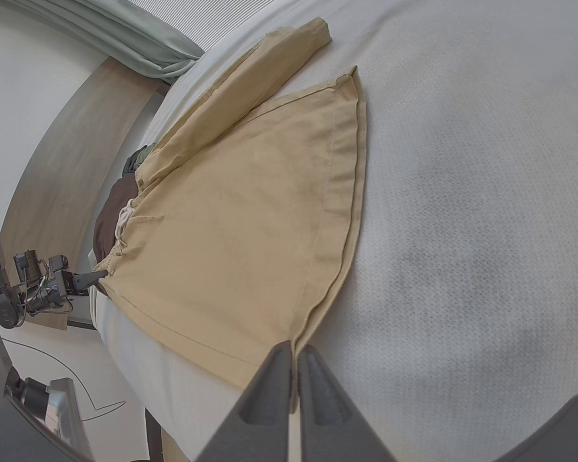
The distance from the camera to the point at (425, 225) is 9.4 cm.
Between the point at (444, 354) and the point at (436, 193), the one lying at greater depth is the point at (436, 193).
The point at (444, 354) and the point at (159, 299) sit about 26.1 cm from each other.
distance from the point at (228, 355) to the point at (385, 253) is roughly 12.9 cm
